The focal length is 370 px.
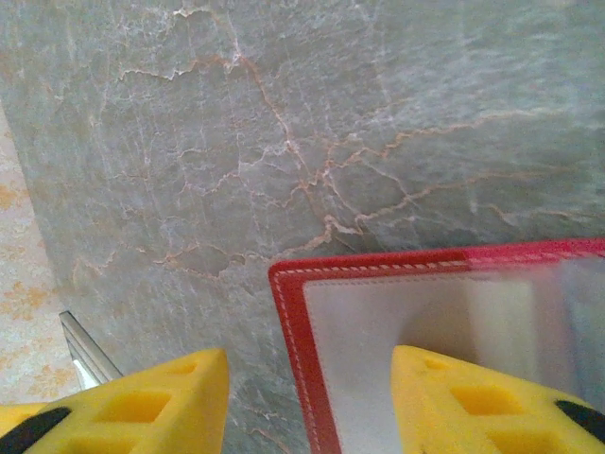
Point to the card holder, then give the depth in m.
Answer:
[293, 322], 0.118 m

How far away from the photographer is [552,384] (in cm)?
8.5

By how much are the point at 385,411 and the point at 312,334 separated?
3.1 cm

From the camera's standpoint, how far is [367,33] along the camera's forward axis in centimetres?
9.3

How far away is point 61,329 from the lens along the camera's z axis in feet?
1.73

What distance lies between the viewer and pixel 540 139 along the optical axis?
7.4cm

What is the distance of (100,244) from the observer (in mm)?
293

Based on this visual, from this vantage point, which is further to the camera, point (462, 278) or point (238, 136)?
point (238, 136)

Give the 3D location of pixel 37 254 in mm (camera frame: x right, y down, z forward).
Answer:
(-350, 40, 476)

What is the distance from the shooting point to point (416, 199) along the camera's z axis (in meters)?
0.10

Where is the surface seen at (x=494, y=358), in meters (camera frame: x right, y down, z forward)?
(0.046, 0.033, 0.089)

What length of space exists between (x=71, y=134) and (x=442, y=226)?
0.28 meters

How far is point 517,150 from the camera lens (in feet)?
0.26

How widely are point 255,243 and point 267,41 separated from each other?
7.4 centimetres

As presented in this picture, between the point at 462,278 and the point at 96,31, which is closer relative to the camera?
the point at 462,278

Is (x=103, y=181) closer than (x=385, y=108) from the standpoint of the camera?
No

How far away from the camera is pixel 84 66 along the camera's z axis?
0.21 m
